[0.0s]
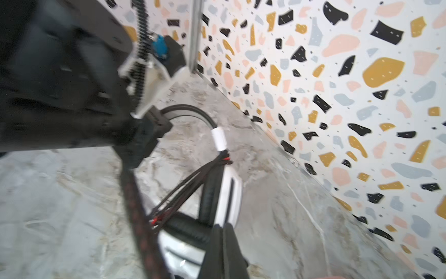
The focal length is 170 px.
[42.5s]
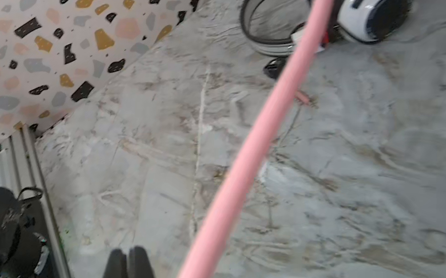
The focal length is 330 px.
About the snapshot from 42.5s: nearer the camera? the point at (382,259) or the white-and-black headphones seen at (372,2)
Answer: the point at (382,259)
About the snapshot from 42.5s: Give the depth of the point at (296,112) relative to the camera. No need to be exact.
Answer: 51 cm
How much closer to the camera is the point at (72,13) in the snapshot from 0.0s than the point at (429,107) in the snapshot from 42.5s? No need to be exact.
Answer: 38 cm
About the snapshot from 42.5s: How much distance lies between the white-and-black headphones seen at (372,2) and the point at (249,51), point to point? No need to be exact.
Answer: 19 cm
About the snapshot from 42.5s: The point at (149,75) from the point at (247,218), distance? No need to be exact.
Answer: 33 cm
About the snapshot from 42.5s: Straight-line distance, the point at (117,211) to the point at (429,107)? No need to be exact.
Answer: 42 cm
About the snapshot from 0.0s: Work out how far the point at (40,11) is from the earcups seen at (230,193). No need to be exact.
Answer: 22 cm
